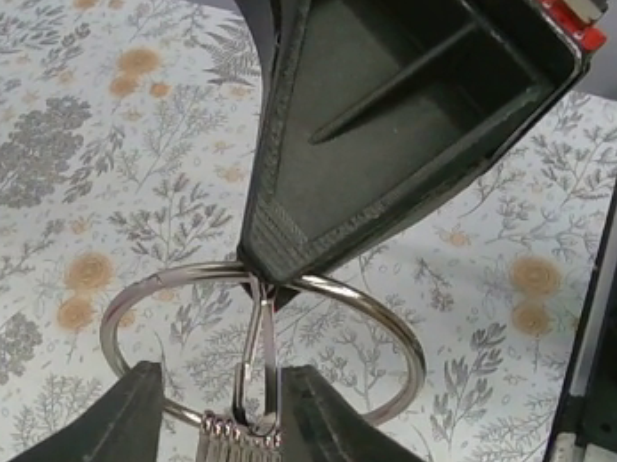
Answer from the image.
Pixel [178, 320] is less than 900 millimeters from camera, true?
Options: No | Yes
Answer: Yes
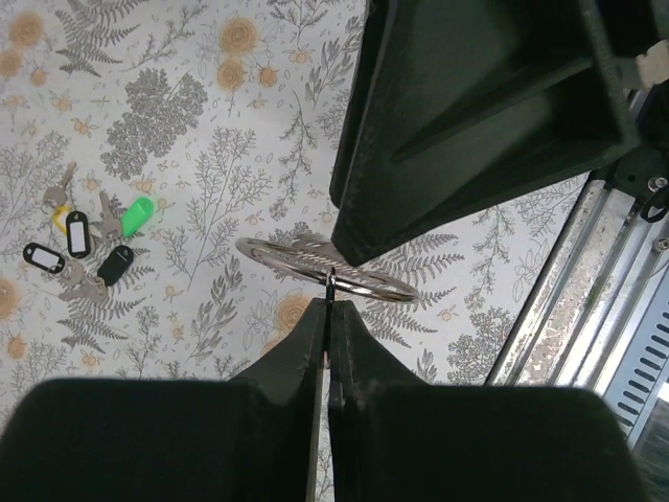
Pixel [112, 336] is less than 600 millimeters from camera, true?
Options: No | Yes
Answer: Yes
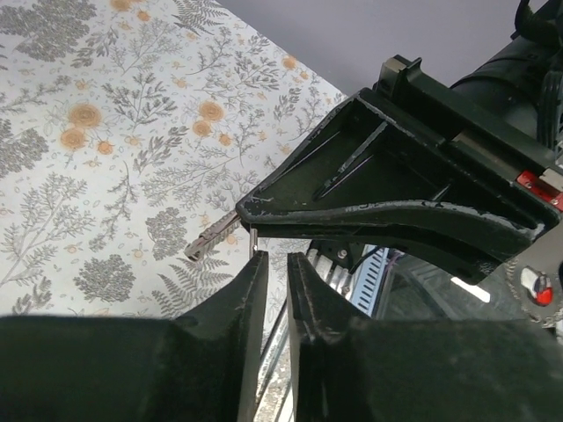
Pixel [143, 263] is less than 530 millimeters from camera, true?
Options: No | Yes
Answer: Yes
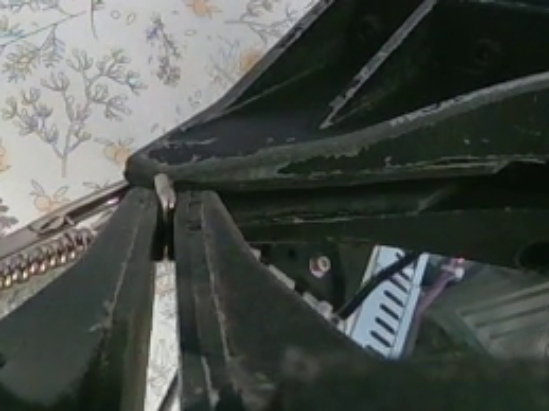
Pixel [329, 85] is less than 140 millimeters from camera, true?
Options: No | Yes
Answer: No
